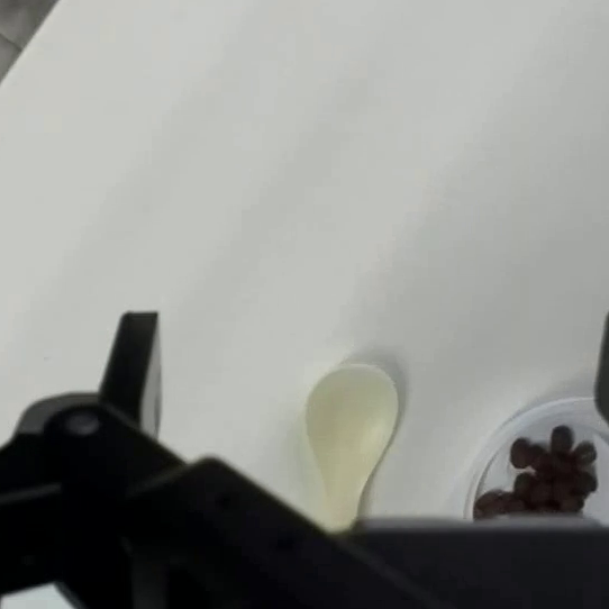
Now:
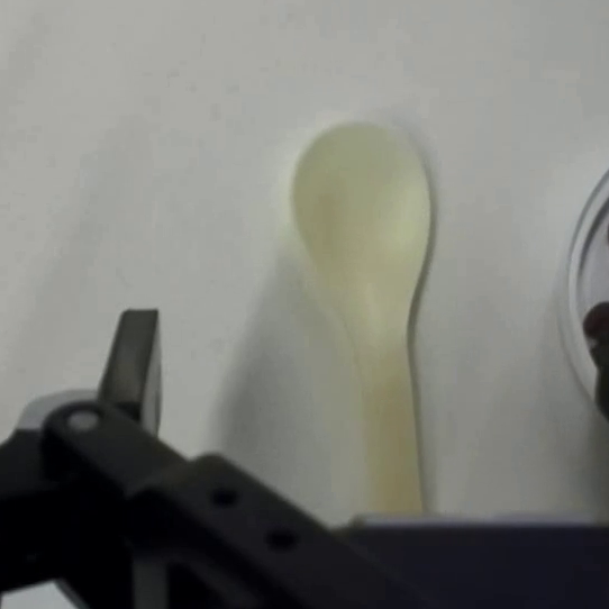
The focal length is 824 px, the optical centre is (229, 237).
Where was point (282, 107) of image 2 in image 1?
[315, 340]
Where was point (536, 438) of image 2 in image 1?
hidden
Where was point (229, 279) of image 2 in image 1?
[256, 444]
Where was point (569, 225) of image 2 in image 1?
[485, 440]
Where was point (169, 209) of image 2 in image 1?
[227, 396]
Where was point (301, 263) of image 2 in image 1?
[305, 441]
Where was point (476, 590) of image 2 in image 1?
on the gripper
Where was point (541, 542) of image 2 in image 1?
on the gripper
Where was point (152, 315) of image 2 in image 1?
on the gripper
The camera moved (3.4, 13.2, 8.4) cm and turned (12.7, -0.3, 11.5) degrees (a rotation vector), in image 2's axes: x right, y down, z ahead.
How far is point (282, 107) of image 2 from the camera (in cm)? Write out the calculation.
Match in image 1: (315, 340)
Lens distortion: small
Without the rotation = (315, 340) rotated by (-12.7, 0.3, -11.5) degrees = (363, 512)
Shift in y = 512 - 107 = 405 px
Pixels from centre = 512 - 237 = 275 px
Depth = (focal length * move down - pixels from centre * move ahead) / shift = (824 * 13.2 - 275 * 8.4) / 405 = (10876.8 - 2310) / 405 = 8566.8 / 405 = 21.2 cm
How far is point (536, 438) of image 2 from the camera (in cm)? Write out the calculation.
Match in image 1: hidden, so can't triangulate
Depth ~ 21.3 cm
